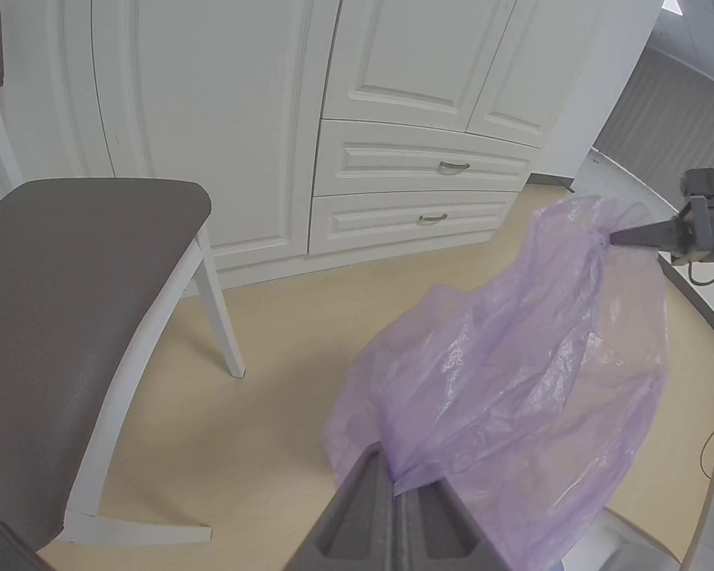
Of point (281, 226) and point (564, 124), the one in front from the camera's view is point (281, 226).
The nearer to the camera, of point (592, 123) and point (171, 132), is point (171, 132).
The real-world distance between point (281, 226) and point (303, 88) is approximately 0.320 m.
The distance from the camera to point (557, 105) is 0.724 m.
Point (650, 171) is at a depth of 3.842 m.
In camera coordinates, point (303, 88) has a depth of 0.487 m.
